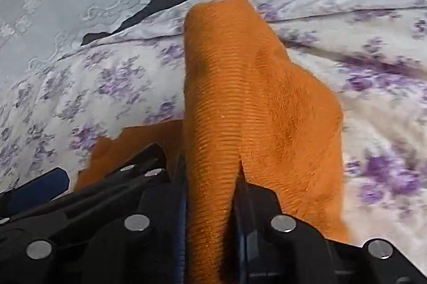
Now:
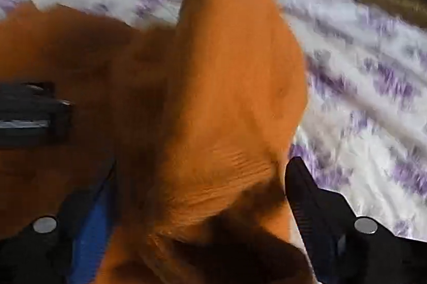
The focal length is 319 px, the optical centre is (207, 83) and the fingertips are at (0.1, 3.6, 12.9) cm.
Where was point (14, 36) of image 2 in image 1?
[100, 174]
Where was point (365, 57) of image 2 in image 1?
[414, 20]
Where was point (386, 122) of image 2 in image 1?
out of view
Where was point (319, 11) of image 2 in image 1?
out of view
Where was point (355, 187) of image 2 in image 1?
out of view
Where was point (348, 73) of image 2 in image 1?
[404, 47]
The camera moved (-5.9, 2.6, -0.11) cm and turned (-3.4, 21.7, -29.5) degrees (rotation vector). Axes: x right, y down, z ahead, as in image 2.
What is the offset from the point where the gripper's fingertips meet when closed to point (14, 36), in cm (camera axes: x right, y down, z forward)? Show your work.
In image 1: (100, 174)
Lens distortion: too large to triangulate
Depth by eye ≈ 21.1 cm
Right of the camera ≈ -14.9 cm
Down from the camera ≈ -3.6 cm
Offset = (right, down, depth) - fingertips = (-14.9, -3.6, 21.1) - (0.1, 3.6, 12.9) = (-15.0, -7.2, 8.2) cm
Would closing now pinch that exact spot? no
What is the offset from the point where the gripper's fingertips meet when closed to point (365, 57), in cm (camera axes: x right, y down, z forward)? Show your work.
In image 1: (414, 20)
Lens distortion: too large to triangulate
Depth by eye ≈ 27.8 cm
Right of the camera ≈ 15.1 cm
Down from the camera ≈ -2.5 cm
Offset = (right, down, depth) - fingertips = (15.1, -2.5, 27.8) - (0.1, 3.6, 12.9) = (15.0, -6.1, 14.9) cm
Would closing now pinch that exact spot? no
